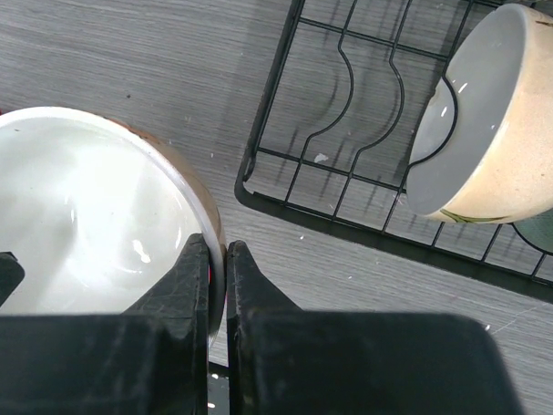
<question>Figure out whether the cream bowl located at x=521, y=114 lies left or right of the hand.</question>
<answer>right</answer>
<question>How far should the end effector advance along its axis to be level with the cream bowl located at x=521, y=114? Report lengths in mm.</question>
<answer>48 millimeters</answer>
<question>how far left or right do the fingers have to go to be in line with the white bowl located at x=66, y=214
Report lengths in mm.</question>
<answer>68 millimeters left</answer>
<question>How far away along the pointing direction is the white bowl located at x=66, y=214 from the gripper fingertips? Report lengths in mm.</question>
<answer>24 millimeters</answer>
